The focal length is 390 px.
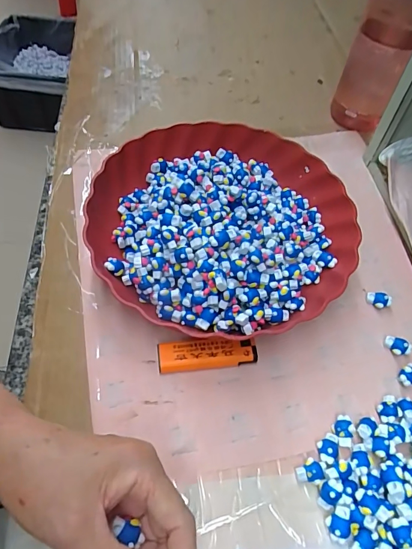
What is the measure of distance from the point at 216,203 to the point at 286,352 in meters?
0.145

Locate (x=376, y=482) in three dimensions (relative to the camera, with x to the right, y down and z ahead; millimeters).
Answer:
(121, 147, 273)

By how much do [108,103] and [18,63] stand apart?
184.8cm

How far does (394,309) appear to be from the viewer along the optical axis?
36.4cm

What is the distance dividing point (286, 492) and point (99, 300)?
8.43 inches

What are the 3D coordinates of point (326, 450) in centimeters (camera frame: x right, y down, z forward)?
(8.7, 12.8, 28.1)

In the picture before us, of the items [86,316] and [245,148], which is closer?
[86,316]

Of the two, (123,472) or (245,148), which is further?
(245,148)

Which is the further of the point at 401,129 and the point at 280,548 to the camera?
the point at 401,129

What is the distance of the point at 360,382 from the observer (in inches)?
12.67

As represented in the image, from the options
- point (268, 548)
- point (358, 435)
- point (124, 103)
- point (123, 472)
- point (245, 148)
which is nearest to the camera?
point (123, 472)

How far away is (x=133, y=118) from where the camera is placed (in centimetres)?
50.3

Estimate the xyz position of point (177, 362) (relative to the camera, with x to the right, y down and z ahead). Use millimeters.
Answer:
(-23, 70, 309)

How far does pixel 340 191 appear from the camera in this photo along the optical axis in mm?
383

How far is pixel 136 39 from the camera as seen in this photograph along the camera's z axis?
713 millimetres

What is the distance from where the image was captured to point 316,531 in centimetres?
26.2

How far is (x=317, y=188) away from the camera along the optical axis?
0.408 meters

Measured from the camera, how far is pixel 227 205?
0.354m

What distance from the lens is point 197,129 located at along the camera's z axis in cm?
42.8

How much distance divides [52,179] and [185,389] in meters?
0.282

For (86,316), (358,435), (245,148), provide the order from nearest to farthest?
1. (358,435)
2. (86,316)
3. (245,148)

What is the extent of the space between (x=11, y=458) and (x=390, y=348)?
29.8cm
